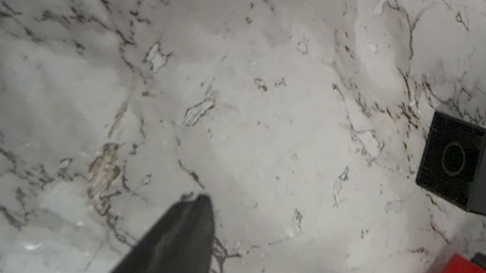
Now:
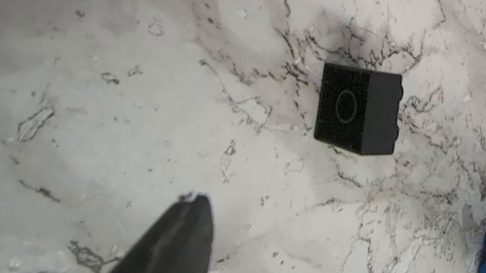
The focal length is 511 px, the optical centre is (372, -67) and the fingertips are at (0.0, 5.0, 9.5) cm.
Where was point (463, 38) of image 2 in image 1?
out of view
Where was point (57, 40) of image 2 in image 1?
[227, 40]
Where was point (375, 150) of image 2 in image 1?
[480, 209]
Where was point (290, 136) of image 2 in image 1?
[395, 175]
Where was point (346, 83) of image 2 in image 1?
[455, 135]
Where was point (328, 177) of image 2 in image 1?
[422, 225]
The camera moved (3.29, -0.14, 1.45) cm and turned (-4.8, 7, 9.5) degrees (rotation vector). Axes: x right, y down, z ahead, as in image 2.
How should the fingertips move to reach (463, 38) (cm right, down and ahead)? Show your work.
Same point in image 1: out of view, so can't triangulate
Depth ~ 30.9 cm
Right of the camera ~ 5.5 cm
Down from the camera ~ 5.9 cm
From the fingertips = (right, down, depth) - fingertips = (5.5, 5.9, 30.9) - (0.0, 5.0, 9.5) = (5.5, 0.9, 21.4) cm
Between the fingers? no
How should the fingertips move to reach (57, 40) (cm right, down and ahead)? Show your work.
Same point in image 1: (227, 40)
Lens distortion: small
Corrected for the turn = (227, 40) rotated by (4.8, -7, -9.5) degrees = (177, 28)
Disparity in x = 177 - 57 = 120 px
Pixels from centre = 177 - 372 = -195 px
Depth = (focal length * move right - pixels from centre * move ahead) / disparity = (511 * 3.29 - (-195) * 1.45) / 120 = (1681.19 - (-282.75)) / 120 = 1963.94 / 120 = 16.4 cm
Right of the camera ~ -10.2 cm
Down from the camera ~ 3.2 cm
From the fingertips = (right, down, depth) - fingertips = (-10.2, 3.2, 16.4) - (0.0, 5.0, 9.5) = (-10.2, -1.8, 6.9) cm
Between the fingers? no
